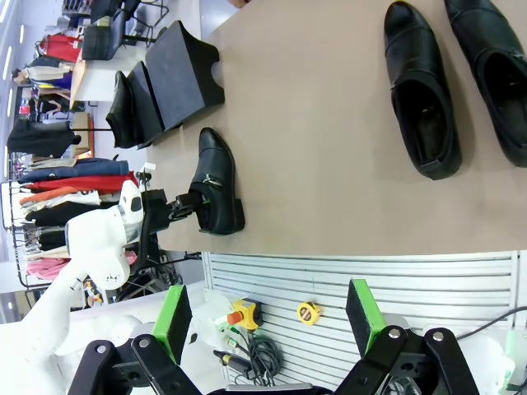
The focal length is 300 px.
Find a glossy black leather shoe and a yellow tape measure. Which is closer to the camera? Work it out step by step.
Glossy black leather shoe: at (220, 217), depth: about 65.2 cm
Yellow tape measure: at (308, 312), depth: about 73.5 cm
Compare the depths: 65.2 < 73.5
Closer: glossy black leather shoe
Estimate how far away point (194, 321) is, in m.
0.895
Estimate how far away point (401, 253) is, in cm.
43.0
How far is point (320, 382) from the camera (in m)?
0.742
